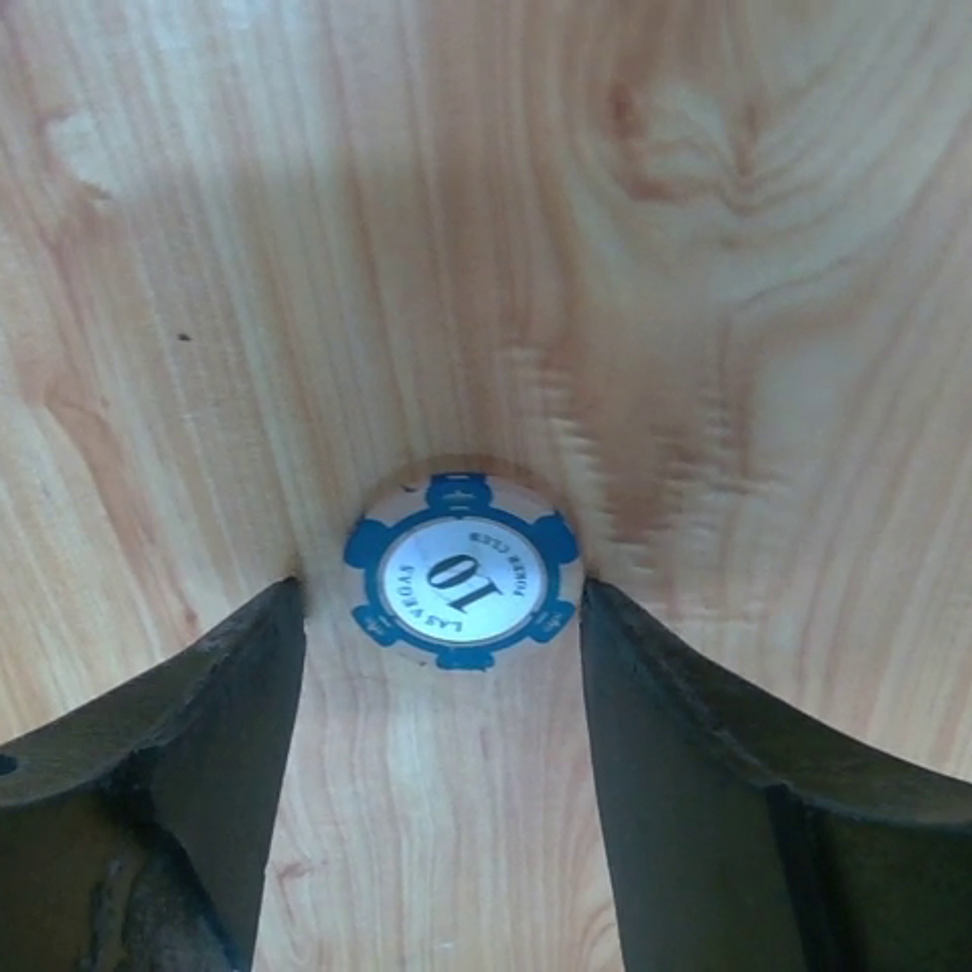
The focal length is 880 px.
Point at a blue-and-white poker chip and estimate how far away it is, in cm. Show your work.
Pixel: (462, 547)
Opposite edges: (354, 579), (580, 563)
Size in the image = √((580 - 354)² + (579 - 563)²) = 227 px
Real size ≈ 3.7 cm
Distance from the camera = focal length · real size / size in the image = 880 · 3.7 / 227 = 14.3 cm
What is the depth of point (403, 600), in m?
0.145
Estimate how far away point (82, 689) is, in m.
0.165
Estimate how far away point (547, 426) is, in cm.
13.2
